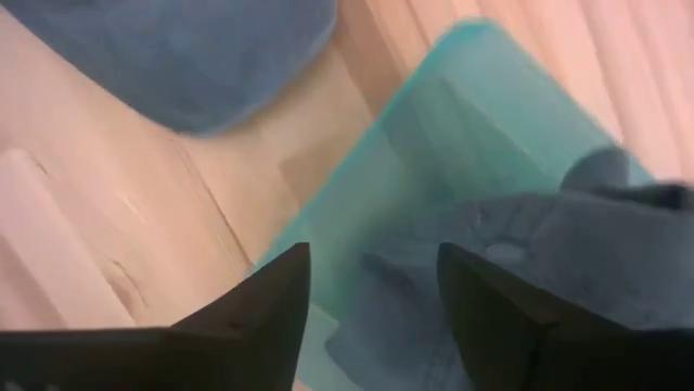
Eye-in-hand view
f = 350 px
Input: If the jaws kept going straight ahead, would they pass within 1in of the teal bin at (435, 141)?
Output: no
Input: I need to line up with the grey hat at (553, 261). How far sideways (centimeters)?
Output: 6.6cm right or so.
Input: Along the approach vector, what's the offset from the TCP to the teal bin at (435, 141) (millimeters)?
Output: Approx. 125mm.
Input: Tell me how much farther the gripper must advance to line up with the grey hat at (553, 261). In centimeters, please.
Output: 1.7cm forward.
